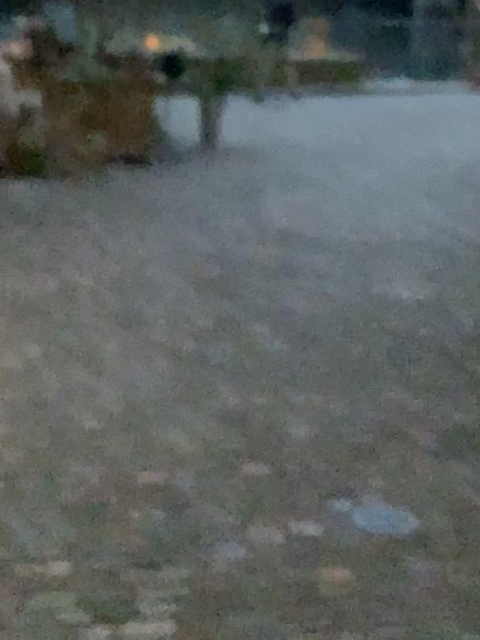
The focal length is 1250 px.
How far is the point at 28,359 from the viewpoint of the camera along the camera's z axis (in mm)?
4840

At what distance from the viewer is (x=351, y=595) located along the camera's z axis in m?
3.07

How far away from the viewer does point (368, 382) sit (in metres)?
4.81

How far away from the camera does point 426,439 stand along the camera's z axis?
420 cm

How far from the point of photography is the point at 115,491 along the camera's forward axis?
367 cm

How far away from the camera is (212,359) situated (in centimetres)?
500

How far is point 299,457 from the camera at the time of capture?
3998 millimetres

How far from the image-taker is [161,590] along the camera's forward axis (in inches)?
121
